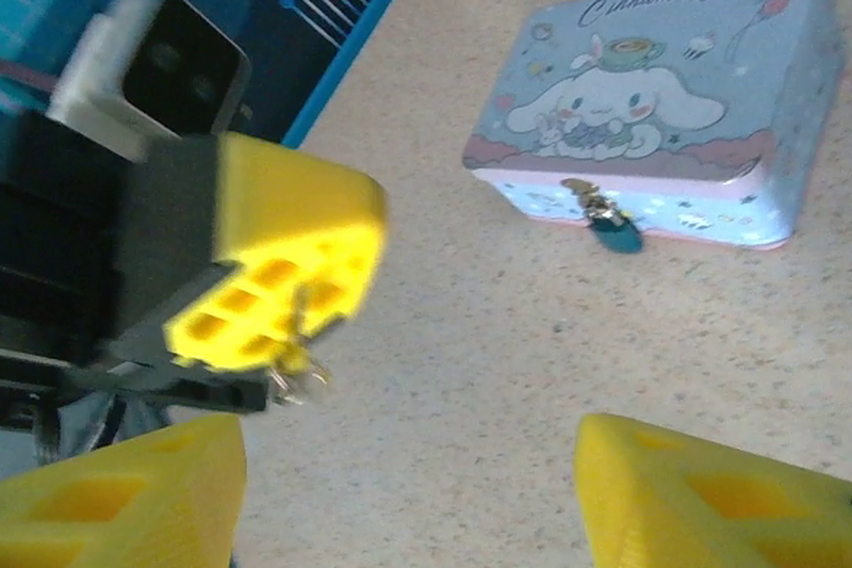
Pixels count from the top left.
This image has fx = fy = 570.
(1) Would the NumPy slice img[:, :img.shape[1] // 2] include the part of the pale blue cartoon tin box at <650, 95>?
Solution: No.
(2) A guess about which side of the padlock at <616, 234> the key at <298, 379> is on turned out correct. Which side was guessed, left or right?
Solution: Left.
(3) In a horizontally flipped, selfie-style version of this photo, is the padlock at <616, 234> on the right or left?
Solution: Left.
(4) If both were the same real size, which would look bigger in the photo: the key at <298, 379> or the padlock at <616, 234>?
Solution: The key.
(5) After a vertical flip (top swapped with bottom), which half of the image would the part of the pale blue cartoon tin box at <650, 95> be in, right or left?
Solution: Right.
